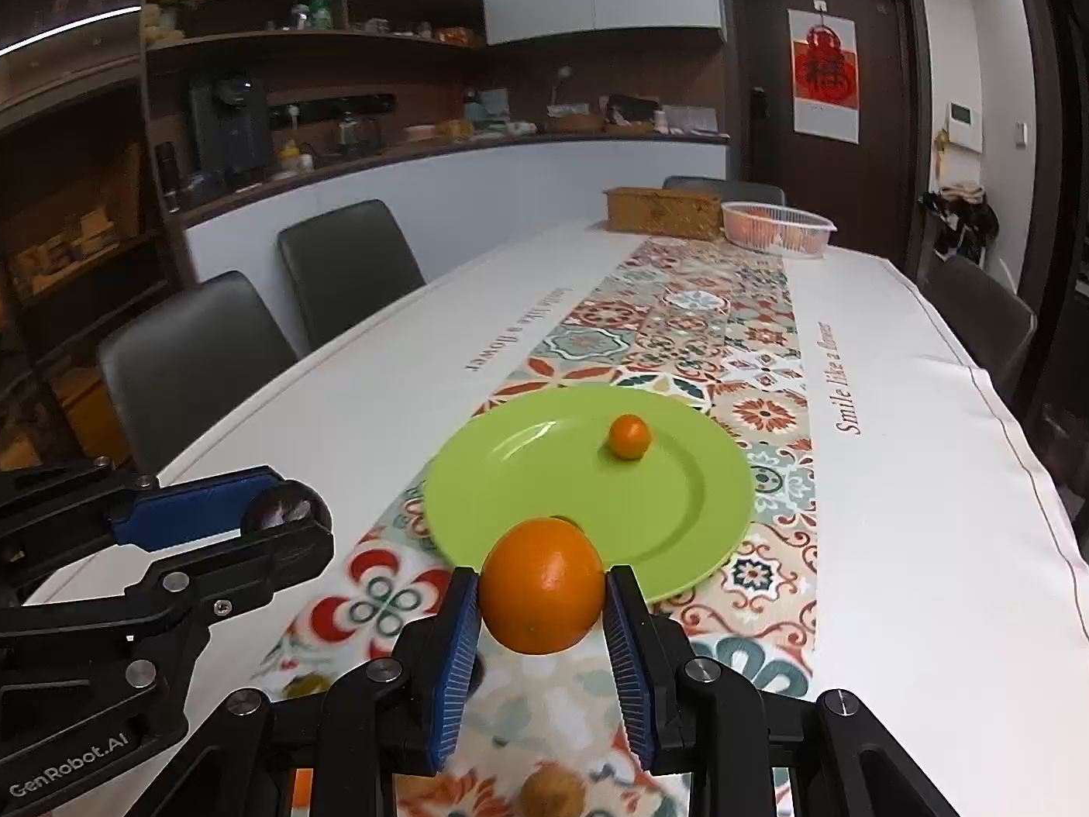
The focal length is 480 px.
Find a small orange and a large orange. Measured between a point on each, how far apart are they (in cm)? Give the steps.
Small orange: at (628, 437), depth ≈ 33.0 cm
Large orange: at (541, 586), depth ≈ 10.6 cm
Gap across the image ≈ 7.3 cm
Depth gap = 33.0 − 10.6 = 22.4 cm
Straight-line distance = √(gap across the image² + depth gap²) = √(7.3² + 22.4²) = 23.6 cm
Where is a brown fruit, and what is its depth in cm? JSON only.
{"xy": [553, 795], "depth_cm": 15.3}
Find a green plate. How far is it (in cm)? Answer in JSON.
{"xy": [535, 477], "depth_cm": 33.8}
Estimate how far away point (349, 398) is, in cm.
47.1
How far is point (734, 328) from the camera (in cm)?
53.9
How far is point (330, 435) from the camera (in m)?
0.415
